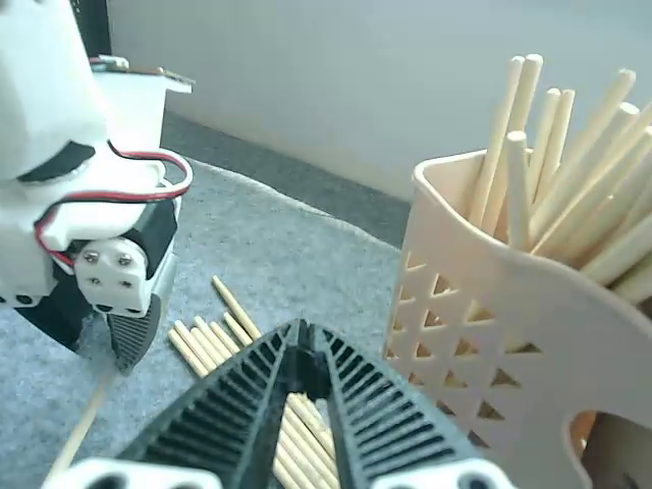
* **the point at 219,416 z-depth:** 90 mm
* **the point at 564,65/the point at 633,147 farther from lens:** The point at 564,65
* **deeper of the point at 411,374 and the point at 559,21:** The point at 559,21
